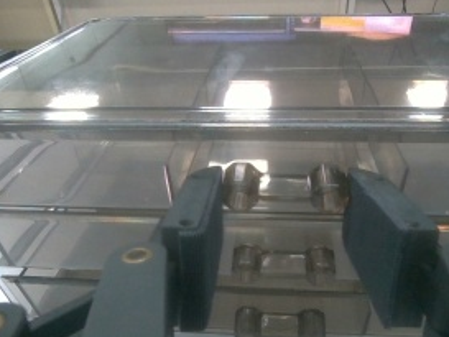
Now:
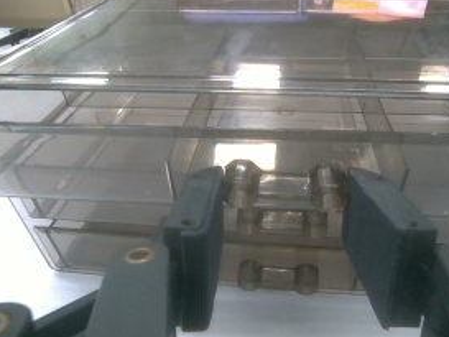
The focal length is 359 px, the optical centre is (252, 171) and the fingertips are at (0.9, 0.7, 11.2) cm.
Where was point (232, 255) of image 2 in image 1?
[228, 301]
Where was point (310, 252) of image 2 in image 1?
[314, 297]
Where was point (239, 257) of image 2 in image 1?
[236, 303]
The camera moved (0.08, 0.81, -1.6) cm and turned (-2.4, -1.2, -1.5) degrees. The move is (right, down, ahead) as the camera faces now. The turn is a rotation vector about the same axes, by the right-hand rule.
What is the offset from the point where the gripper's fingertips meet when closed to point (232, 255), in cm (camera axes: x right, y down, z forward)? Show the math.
Same point in image 1: (228, 301)
Lens distortion: small
Corrected for the turn = (228, 301) rotated by (2.4, 1.2, 1.5) degrees = (233, 284)
Parallax in y = 284 - 255 = 29 px
Pixels from centre = 284 - 171 = 113 px
Depth = (focal length · move down - pixels from centre · move ahead) / parallax = (359 · 0.81 - 113 · (-1.6)) / 29 = (290.79 - (-180.8)) / 29 = 471.59 / 29 = 16.3 cm
Right of the camera = (x - centre x) · depth / focal length = (232 - 252) · 16.3 / 359 = -0.9 cm
Down from the camera = (y - centre y) · depth / focal length = (255 - 171) · 16.3 / 359 = 3.8 cm
From the fingertips = (right, down, depth) - fingertips = (-0.9, 3.8, 16.3) - (0.9, 0.7, 11.2) = (-1.8, 3.1, 5.1) cm
Between the fingers? no
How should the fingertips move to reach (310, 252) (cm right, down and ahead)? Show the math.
Same point in image 1: (314, 297)
Lens distortion: small
Corrected for the turn = (314, 297) rotated by (2.4, 1.2, 1.5) degrees = (318, 282)
Parallax in y = 282 - 252 = 30 px
Pixels from centre = 282 - 171 = 111 px
Depth = (focal length · move down - pixels from centre · move ahead) / parallax = (359 · 0.81 - 111 · (-1.6)) / 30 = (290.79 - (-177.6)) / 30 = 468.39 / 30 = 15.6 cm
Right of the camera = (x - centre x) · depth / focal length = (310 - 252) · 15.6 / 359 = 2.5 cm
Down from the camera = (y - centre y) · depth / focal length = (252 - 171) · 15.6 / 359 = 3.5 cm
From the fingertips = (right, down, depth) - fingertips = (2.5, 3.5, 15.6) - (0.9, 0.7, 11.2) = (1.6, 2.8, 4.4) cm
Between the fingers? no
